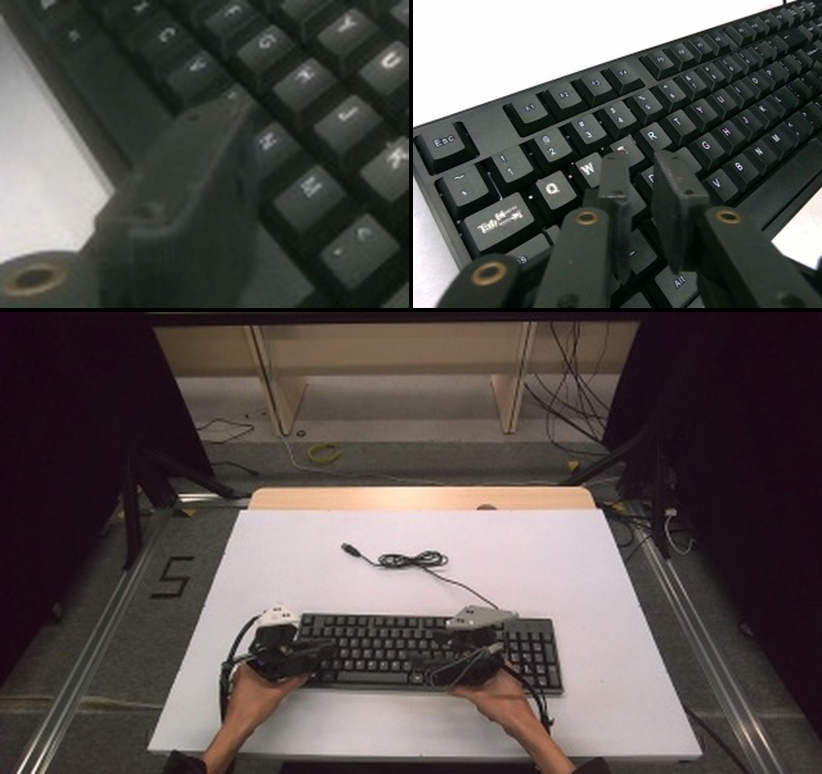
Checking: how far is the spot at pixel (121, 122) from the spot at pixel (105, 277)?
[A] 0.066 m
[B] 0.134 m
B
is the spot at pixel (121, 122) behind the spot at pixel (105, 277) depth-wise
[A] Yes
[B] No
A
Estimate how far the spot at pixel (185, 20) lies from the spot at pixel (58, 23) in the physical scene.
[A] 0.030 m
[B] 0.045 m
B
